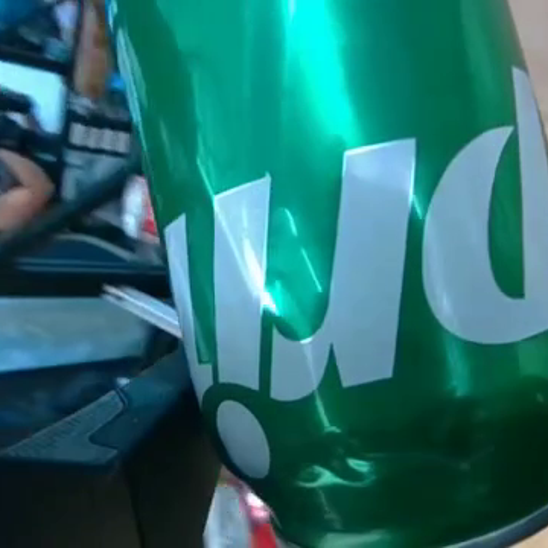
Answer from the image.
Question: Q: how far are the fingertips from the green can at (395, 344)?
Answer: about 5.0 cm

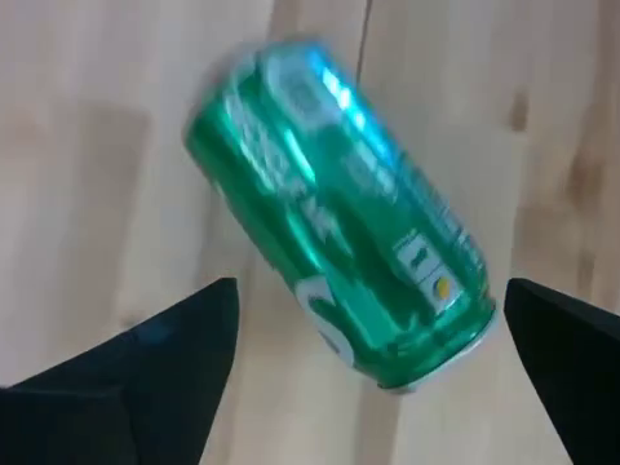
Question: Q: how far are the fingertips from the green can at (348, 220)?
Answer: about 3.3 cm

